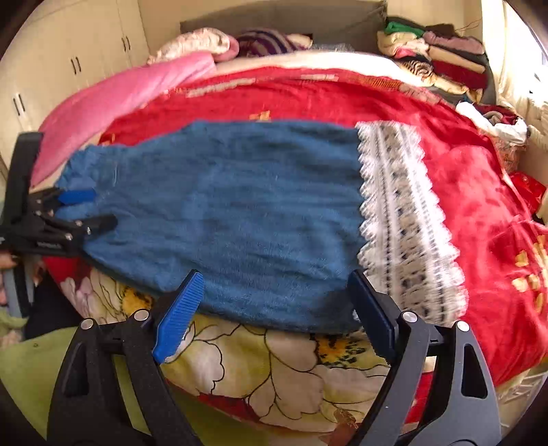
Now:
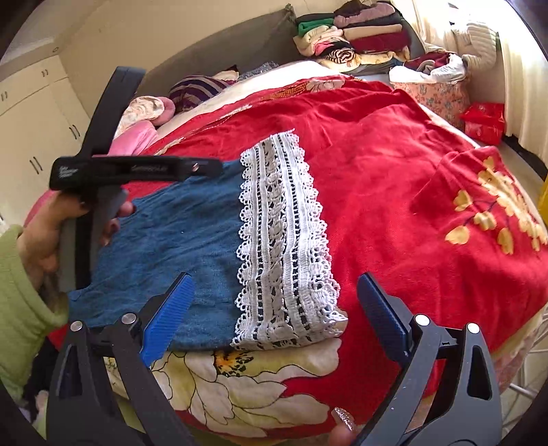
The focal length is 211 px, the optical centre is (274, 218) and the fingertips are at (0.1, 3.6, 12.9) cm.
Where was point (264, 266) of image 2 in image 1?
[393, 255]
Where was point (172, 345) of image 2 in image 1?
[254, 320]
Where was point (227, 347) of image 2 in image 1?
[340, 333]
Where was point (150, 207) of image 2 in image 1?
[226, 134]
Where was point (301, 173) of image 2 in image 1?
[423, 174]
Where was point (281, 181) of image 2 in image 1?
[408, 173]
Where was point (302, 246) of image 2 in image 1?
[441, 248]
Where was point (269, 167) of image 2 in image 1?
[391, 152]
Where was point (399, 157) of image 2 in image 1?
[485, 199]
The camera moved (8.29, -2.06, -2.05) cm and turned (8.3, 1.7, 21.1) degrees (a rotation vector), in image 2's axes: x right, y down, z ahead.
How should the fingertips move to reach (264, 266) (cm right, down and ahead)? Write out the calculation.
Match in image 1: (393, 255)
Lens distortion: too large to triangulate
Depth ~ 13.9 cm
Right of the camera = (x - centre x) * depth / focal length = (264 - 274) * 13.9 / 211 = -0.7 cm
Down from the camera = (y - centre y) * depth / focal length = (266 - 218) * 13.9 / 211 = 3.2 cm
From the fingertips = (right, down, depth) - fingertips = (-0.7, 3.2, 13.9) - (0.1, 3.6, 12.9) = (-0.8, -0.4, 1.0) cm
Would closing now pinch that exact spot? maybe
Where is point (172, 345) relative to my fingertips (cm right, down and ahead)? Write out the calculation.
Match in image 1: (254, 320)
Lens distortion: too large to triangulate
Depth ~ 11.8 cm
Right of the camera ~ -7.3 cm
Down from the camera ~ 9.1 cm
From the fingertips = (right, down, depth) - fingertips = (-7.3, 9.1, 11.8) - (0.1, 3.6, 12.9) = (-7.4, 5.5, -1.1) cm
Would closing now pinch that exact spot? no
